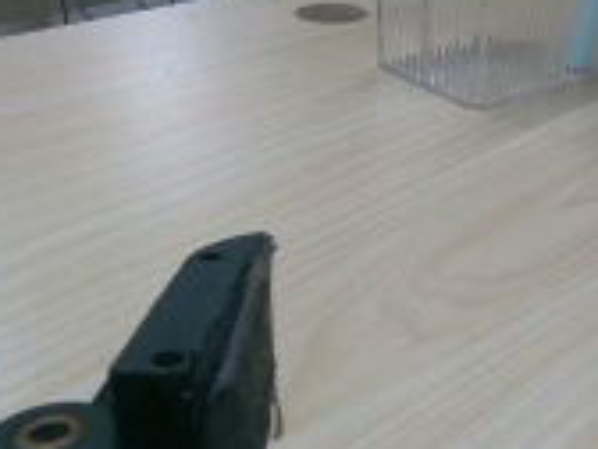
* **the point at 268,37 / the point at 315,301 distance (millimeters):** 268
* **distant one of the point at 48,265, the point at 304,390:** point at 48,265
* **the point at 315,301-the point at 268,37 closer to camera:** point at 315,301
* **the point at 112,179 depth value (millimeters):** 309
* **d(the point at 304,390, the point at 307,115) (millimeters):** 184
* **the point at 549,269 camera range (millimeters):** 248
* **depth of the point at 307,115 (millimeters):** 363
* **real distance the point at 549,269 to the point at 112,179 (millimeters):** 169
